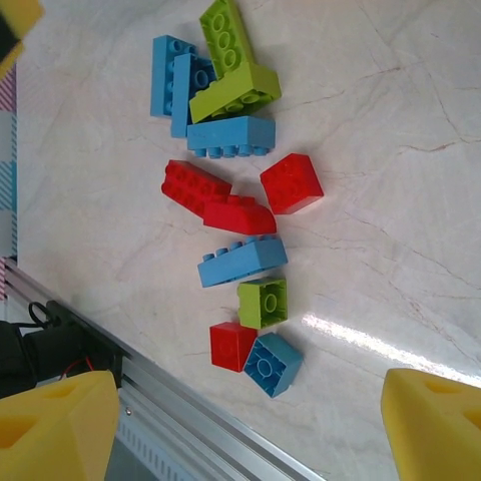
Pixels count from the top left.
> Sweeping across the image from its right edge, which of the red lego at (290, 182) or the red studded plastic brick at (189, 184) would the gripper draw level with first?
the red lego
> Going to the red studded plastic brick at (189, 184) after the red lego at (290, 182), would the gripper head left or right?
left
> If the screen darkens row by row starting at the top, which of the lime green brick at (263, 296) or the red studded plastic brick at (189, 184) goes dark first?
the red studded plastic brick
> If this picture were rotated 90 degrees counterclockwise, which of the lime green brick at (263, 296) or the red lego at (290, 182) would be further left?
the red lego
